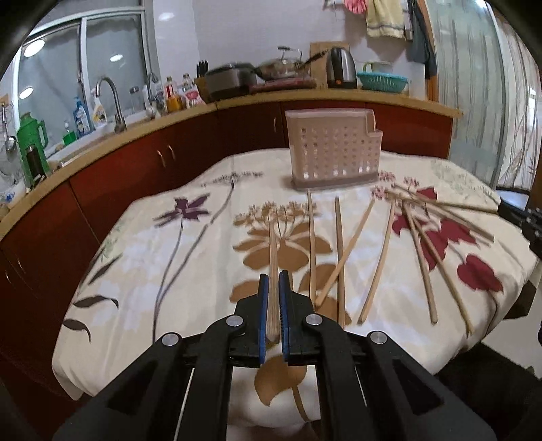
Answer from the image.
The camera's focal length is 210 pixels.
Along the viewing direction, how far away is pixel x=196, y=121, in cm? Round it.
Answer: 84
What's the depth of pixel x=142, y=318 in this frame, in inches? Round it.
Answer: 8
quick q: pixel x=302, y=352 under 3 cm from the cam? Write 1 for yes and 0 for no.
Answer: 0
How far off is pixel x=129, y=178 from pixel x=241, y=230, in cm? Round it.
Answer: 58
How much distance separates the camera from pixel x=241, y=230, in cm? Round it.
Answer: 32
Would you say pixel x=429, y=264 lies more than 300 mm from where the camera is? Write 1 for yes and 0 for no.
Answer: 0
